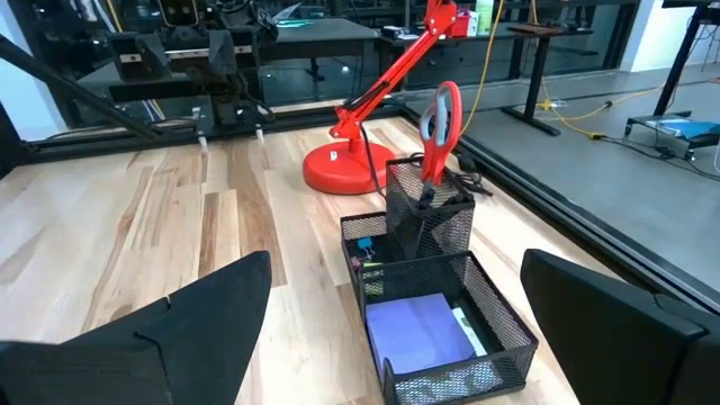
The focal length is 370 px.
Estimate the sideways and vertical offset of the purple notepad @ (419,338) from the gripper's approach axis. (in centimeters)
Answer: 3.1 cm to the right, 14.9 cm down
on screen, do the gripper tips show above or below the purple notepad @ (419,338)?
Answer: above
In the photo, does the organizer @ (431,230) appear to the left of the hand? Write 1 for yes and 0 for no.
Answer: 0
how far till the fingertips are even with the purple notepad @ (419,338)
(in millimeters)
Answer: 142 mm
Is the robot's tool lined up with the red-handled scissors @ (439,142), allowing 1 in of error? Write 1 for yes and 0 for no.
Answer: 0
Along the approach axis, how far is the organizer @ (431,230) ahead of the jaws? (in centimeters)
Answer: 19.3 cm
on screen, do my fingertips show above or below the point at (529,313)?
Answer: above
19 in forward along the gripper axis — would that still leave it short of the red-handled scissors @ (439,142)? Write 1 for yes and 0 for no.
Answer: 0
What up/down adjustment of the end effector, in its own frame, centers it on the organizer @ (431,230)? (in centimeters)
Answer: 7.6 cm down
